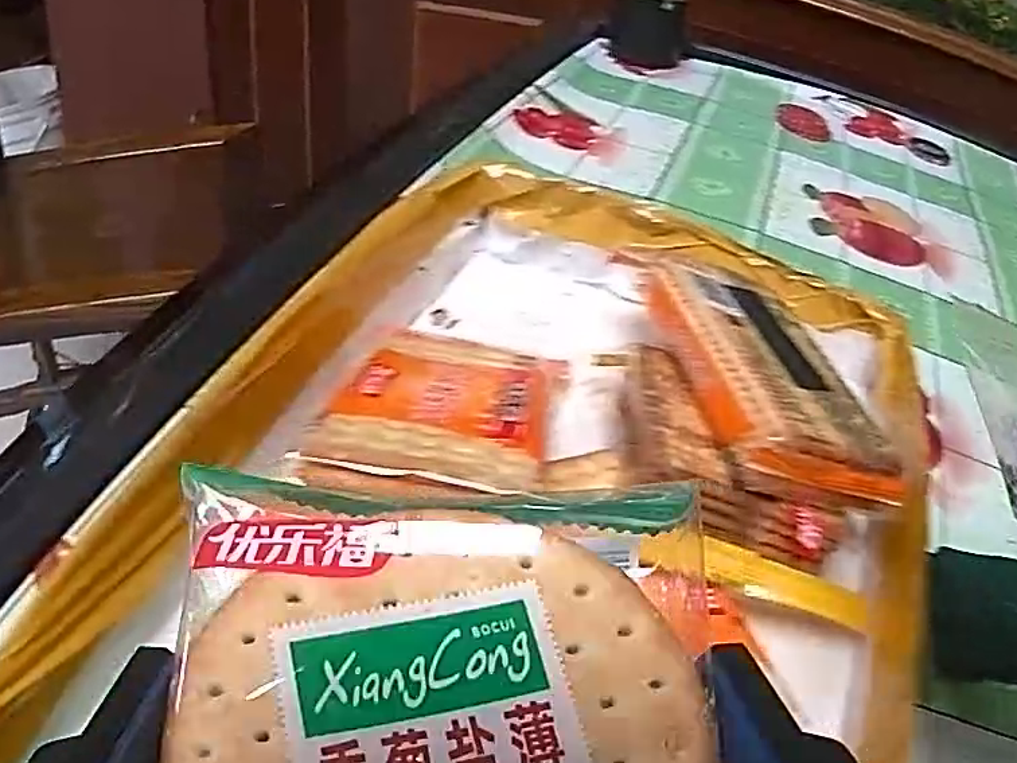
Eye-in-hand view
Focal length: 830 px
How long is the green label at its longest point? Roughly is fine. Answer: 3 cm
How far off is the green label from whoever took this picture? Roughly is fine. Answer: 10 cm
